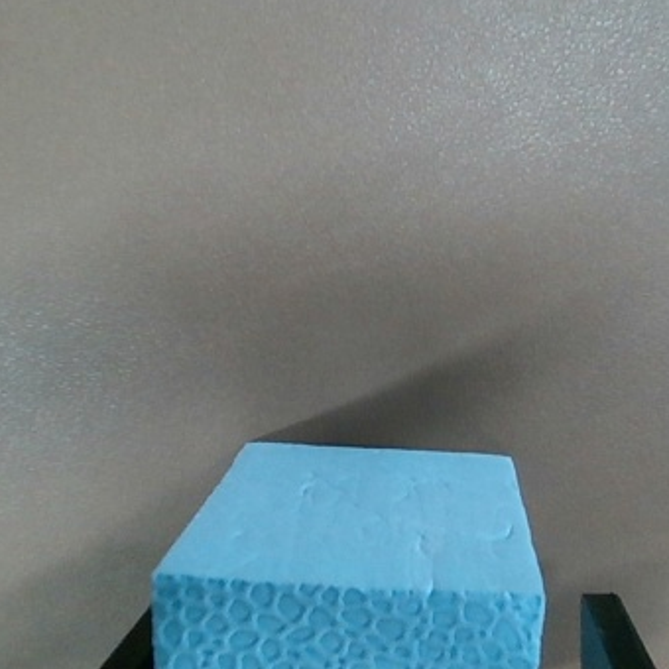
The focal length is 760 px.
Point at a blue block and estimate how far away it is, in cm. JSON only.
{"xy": [351, 603], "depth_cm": 11.1}
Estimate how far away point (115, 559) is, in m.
0.178
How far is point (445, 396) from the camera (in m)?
0.169
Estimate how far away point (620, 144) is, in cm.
15.8
